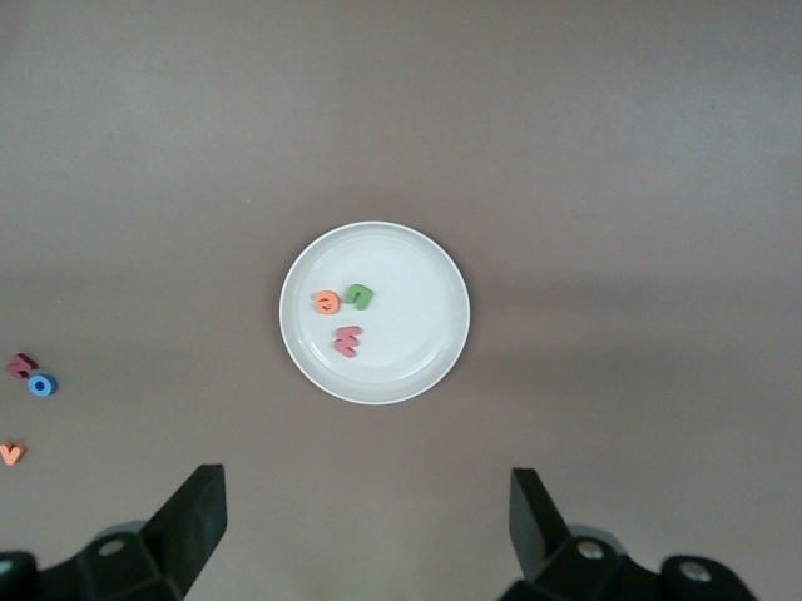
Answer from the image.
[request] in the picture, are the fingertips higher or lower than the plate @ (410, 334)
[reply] lower
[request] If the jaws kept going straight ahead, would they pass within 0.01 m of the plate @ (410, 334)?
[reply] no
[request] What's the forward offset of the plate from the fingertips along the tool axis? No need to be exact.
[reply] roughly 0.37 m
